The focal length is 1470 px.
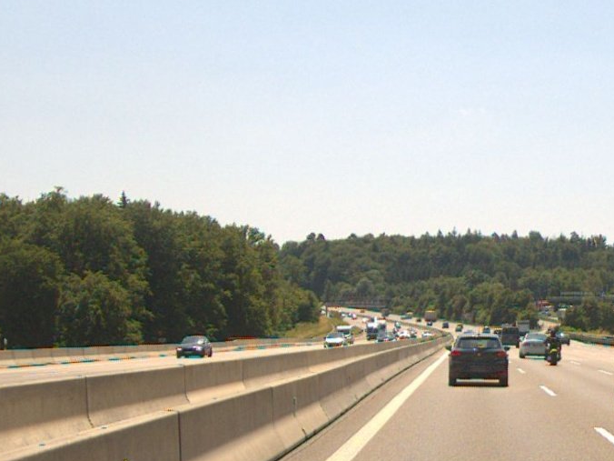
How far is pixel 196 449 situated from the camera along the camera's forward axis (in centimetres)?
1295

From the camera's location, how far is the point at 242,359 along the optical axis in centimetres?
2977

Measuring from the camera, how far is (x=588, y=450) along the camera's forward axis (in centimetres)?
1892

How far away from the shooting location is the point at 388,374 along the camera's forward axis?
145ft

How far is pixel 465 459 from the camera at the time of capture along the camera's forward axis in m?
17.6

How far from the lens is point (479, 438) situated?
69.6 ft

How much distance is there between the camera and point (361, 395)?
31.2m

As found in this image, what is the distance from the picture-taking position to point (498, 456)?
59.0ft
